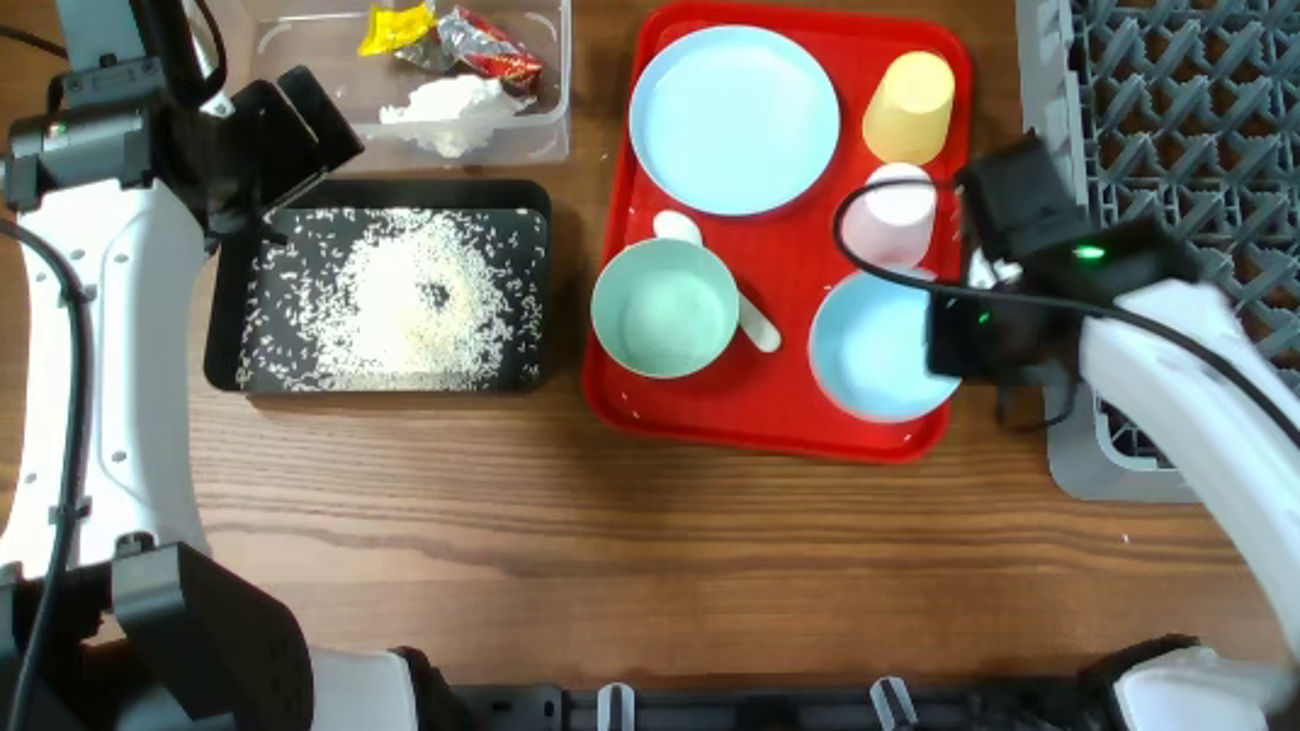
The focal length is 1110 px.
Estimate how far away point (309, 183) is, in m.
0.693
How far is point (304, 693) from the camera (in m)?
0.477
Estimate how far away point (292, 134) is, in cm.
68.3
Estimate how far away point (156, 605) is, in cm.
39.4
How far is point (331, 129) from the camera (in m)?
0.704
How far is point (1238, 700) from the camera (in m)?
0.554
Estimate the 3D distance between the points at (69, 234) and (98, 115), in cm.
6.5
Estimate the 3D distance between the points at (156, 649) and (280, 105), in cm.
37.9
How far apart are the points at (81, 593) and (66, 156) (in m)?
0.198
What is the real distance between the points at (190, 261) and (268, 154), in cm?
18.1
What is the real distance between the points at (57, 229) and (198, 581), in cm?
18.0
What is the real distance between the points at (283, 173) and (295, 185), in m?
0.010
